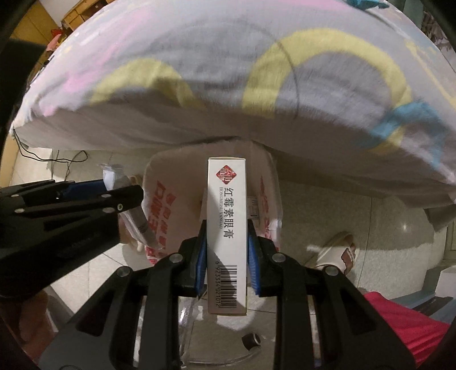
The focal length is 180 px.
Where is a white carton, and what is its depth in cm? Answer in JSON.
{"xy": [227, 194], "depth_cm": 10.4}
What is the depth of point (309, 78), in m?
0.068
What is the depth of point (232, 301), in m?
0.087
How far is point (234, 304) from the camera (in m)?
0.087
